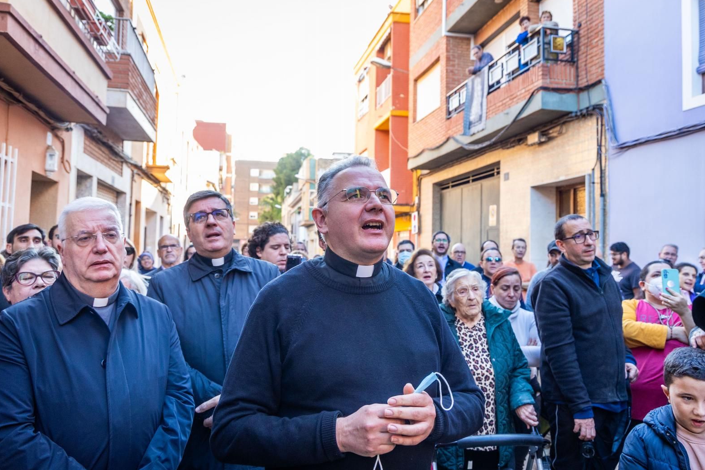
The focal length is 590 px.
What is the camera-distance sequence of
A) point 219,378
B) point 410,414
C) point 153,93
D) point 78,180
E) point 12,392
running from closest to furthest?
point 410,414 → point 12,392 → point 219,378 → point 78,180 → point 153,93

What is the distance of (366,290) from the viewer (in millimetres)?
2260

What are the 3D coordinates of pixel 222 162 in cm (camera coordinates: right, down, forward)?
(-1159, -641, 5245)

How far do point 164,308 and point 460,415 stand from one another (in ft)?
5.25

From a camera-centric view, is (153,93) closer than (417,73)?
Yes

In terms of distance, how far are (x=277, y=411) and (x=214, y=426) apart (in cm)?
23

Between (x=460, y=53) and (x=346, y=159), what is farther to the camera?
(x=460, y=53)

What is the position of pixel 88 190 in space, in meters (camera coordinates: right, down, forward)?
(-5.35, -0.90, 11.96)

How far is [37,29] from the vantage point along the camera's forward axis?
7.08 meters

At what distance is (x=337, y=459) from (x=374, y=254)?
745 millimetres

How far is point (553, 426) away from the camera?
14.2 feet

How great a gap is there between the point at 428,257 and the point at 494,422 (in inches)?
98.9

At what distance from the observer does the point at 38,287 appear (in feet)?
11.8

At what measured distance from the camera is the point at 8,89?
24.7 ft

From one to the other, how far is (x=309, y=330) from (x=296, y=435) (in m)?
0.36

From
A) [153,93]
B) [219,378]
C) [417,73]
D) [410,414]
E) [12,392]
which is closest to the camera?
[410,414]

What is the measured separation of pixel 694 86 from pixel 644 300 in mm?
4768

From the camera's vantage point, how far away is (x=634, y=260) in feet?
30.2

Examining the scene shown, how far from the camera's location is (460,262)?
9.38 m

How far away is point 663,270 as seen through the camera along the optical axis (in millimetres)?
4629

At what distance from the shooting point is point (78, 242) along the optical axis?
2742mm

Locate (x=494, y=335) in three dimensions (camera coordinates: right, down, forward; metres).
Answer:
(1.01, 0.72, 4.22)
